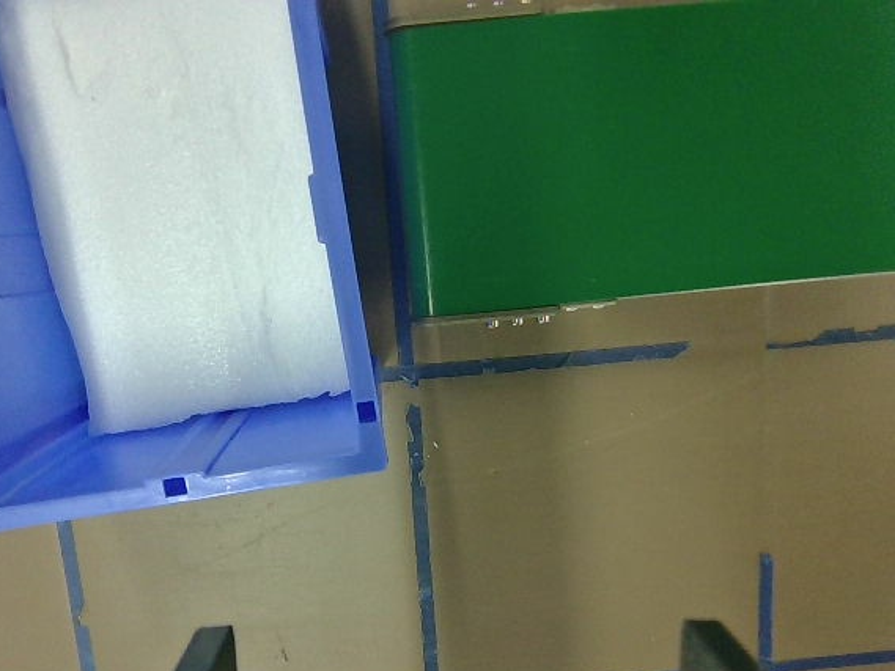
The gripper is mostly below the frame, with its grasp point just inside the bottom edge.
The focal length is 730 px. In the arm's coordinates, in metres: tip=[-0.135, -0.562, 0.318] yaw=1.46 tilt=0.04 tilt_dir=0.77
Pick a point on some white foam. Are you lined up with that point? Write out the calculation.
White foam: at (159, 110)
Going straight down, the gripper lands at: (402, 398)
Gap right in the picture ≈ -0.135 m
Gap up in the picture ≈ 0.177 m
Picture right, in the arm's axes = (cos(yaw), sin(yaw)) = (cos(1.46), sin(1.46)) = (0.111, 0.994)
Picture up, in the arm's axes = (-sin(yaw), cos(yaw)) = (-0.994, 0.111)
Move = gap right · picture right + gap up · picture up = -0.135 · (0.111, 0.994) + 0.177 · (-0.994, 0.111) = (-0.191, -0.115) m
New position = tip + move = (-0.135, -0.562) + (-0.191, -0.115) = (-0.326, -0.677) m
Length of the move = √((-0.191)² + (-0.115)²) = 0.223 m
Lined up (within 0.02 m)? 0.223 ≥ 0.02, so no
